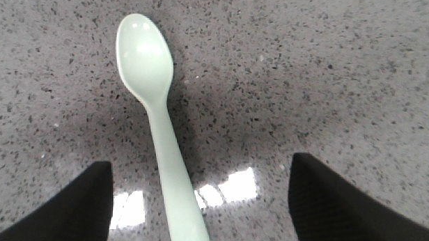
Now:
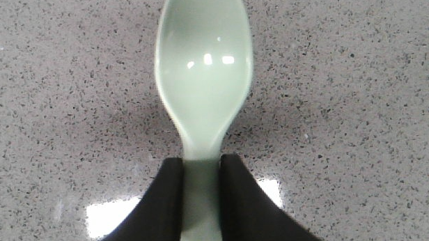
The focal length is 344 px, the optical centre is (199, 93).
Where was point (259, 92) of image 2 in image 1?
[223, 117]
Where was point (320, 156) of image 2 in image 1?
hidden
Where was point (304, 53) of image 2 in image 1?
[274, 66]
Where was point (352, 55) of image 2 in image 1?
[329, 66]
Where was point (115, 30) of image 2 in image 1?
[38, 49]
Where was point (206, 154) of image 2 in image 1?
moved
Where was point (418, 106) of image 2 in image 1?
[406, 122]
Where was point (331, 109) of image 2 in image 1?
[308, 132]
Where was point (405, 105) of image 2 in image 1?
[392, 122]
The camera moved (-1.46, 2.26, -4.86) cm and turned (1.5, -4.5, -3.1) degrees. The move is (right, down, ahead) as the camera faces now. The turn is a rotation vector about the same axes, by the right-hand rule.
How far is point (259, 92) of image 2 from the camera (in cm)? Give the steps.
In image 1: (223, 117)
Lens distortion: small
Corrected for the turn = (223, 117) rotated by (-1.5, 4.5, 3.1) degrees = (249, 128)
Parallax in y = 128 − 92 = 36 px
Pixels from centre = 128 − 93 = 35 px
Depth = (focal length × move down − pixels from centre × move ahead) / parallax = (344 × 2.26 − 35 × (-4.86)) / 36 = (777.44 − (-170.1)) / 36 = 947.54 / 36 = 26.3 cm
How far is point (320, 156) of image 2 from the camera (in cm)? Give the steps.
In image 1: hidden, so can't triangulate
Estimated depth ≈ 26.0 cm
